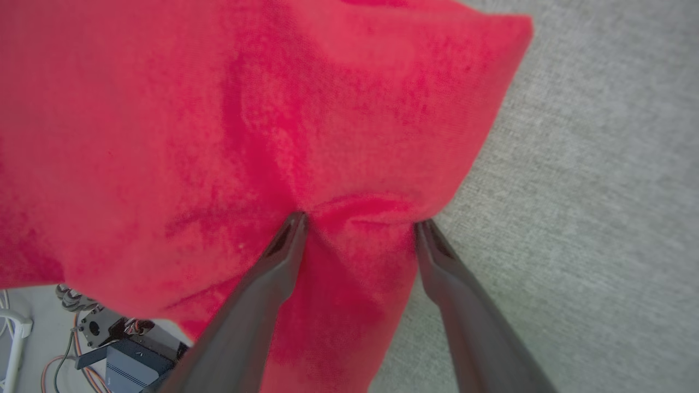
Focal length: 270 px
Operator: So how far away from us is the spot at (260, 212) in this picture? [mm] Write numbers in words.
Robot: One hundred eight millimetres.
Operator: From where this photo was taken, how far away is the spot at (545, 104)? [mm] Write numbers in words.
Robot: Eighty-three millimetres.
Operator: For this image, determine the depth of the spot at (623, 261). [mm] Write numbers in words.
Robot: Seventy-eight millimetres.
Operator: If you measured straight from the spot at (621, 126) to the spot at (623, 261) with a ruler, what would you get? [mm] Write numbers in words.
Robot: Forty millimetres.
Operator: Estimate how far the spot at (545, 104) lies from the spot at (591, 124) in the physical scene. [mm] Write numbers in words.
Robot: Fourteen millimetres.
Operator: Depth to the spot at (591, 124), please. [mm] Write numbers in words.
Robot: Seventy-nine millimetres.
